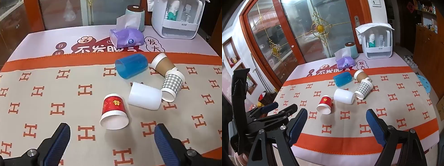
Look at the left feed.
(1) The blue cup at (131, 66) — real length?
Solution: 11.9 centimeters
(2) How wide do my fingers need to spread to hold the blue cup at (131, 66)?
Solution: 7.5 centimeters
(3) In this picture, how far from the camera is the patterned cloth at (30, 103)?
Solution: 41.2 centimeters
(4) Report the longest visible dimension of the red cup at (113, 111).
Solution: 10.0 centimeters
(5) depth of the checked cup at (172, 85)
Solution: 39.9 centimeters
(6) Let me know the depth of the white cup at (144, 97).
Solution: 38.1 centimeters
(7) When you look at this photo, can you tell me which of the two, the blue cup at (131, 66) or the red cup at (113, 111), is positioned farther away from the camera that took it?
Solution: the blue cup
(8) how wide the white cup at (144, 97) is?
Solution: 6.6 centimeters
